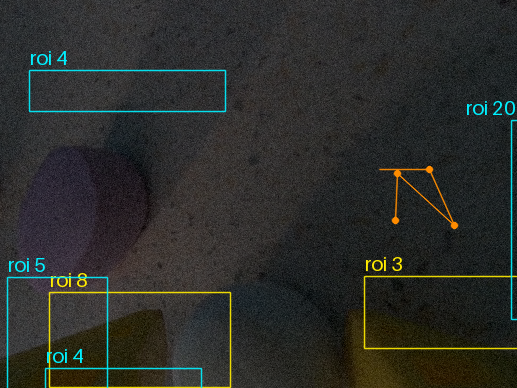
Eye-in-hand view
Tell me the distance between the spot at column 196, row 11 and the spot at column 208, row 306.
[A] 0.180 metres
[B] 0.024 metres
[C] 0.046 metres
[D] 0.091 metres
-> [D] 0.091 metres
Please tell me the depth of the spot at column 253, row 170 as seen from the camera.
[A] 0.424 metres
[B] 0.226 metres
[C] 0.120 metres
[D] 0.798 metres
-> [C] 0.120 metres
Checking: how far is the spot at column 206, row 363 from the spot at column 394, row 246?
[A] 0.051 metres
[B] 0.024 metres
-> [A] 0.051 metres
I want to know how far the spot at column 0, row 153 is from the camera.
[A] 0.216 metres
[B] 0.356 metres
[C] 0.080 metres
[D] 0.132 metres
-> [A] 0.216 metres
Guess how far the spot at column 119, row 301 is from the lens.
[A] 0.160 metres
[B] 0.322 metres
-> [A] 0.160 metres
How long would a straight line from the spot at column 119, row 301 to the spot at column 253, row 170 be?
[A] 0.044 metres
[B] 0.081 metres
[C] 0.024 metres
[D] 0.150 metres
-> [B] 0.081 metres
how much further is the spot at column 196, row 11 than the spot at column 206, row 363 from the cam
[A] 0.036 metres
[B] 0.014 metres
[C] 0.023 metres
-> [A] 0.036 metres
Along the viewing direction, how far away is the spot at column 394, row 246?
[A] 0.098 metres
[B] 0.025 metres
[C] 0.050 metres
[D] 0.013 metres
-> [A] 0.098 metres
